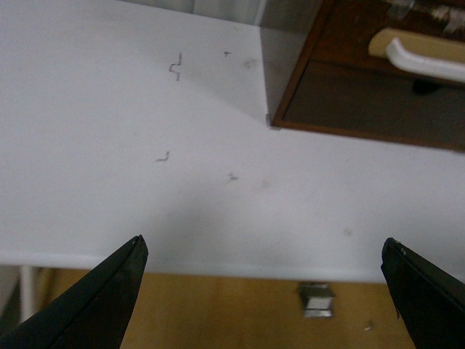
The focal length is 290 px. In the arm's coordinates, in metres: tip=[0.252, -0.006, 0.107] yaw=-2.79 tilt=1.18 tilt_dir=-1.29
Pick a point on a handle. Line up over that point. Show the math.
Handle: pixel (425, 59)
Where the gripper would land: (199, 331)
Gap right in the picture ≈ 0.193 m
Gap up in the picture ≈ 0.231 m
Picture right, in the arm's axes = (cos(yaw), sin(yaw)) = (cos(-2.79), sin(-2.79)) = (-0.939, -0.344)
Picture up, in the arm's axes = (-sin(yaw), cos(yaw)) = (0.344, -0.939)
Move = gap right × picture right + gap up × picture up = 0.193 × (-0.939, -0.344) + 0.231 × (0.344, -0.939) = (-0.102, -0.283) m
Target = tip + move = (0.252, -0.006) + (-0.102, -0.283) = (0.150, -0.289) m
Length of the move = √((-0.102)² + (-0.283)²) = 0.301 m
Lined up before the move (within 0.02 m)? 0.301 ≥ 0.02, so no
